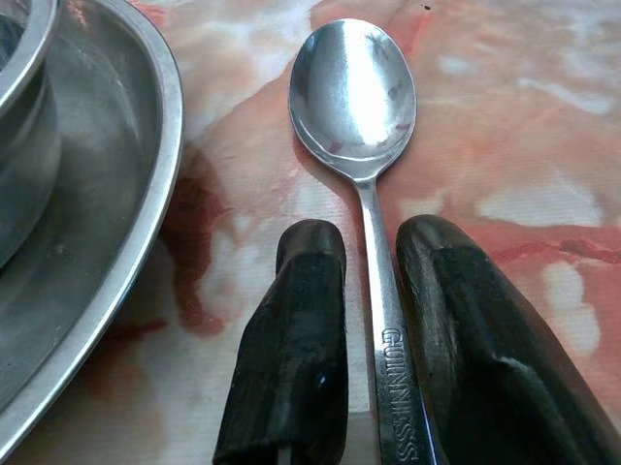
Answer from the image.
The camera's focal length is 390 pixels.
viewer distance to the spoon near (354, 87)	127 millimetres
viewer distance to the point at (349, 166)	118 millimetres
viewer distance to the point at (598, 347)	93 millimetres
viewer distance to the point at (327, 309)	65 millimetres
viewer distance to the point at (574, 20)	148 millimetres
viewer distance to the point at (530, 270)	105 millimetres
